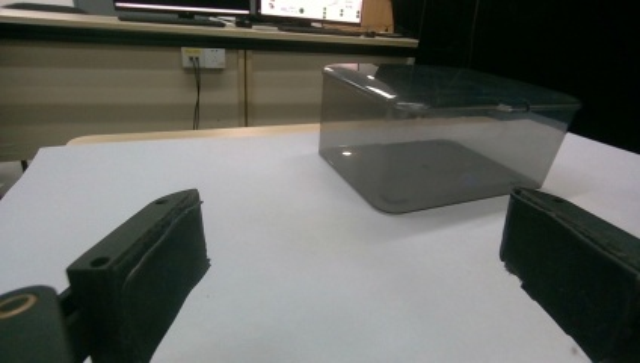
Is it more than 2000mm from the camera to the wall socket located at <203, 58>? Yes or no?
no
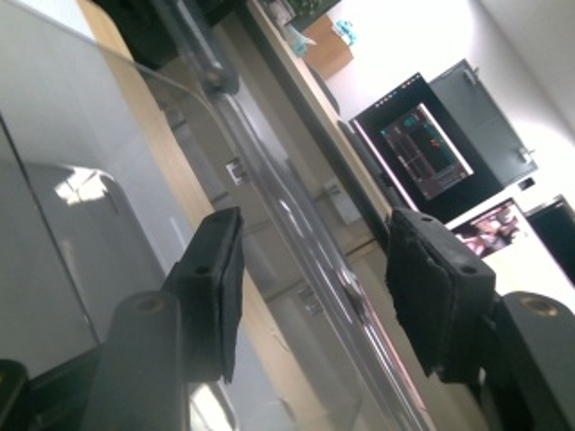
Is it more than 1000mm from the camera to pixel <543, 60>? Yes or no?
yes
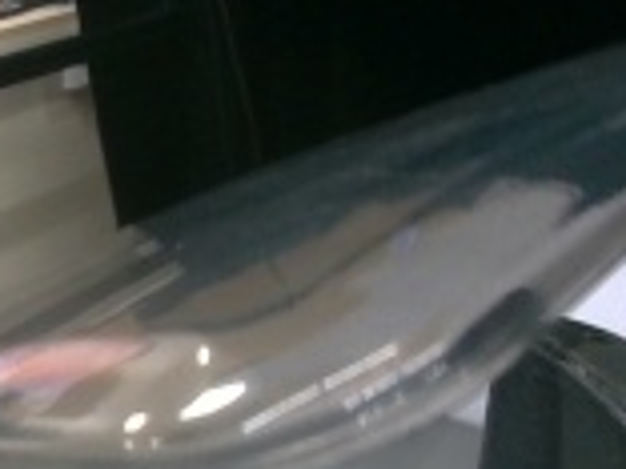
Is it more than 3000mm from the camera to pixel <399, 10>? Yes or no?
no
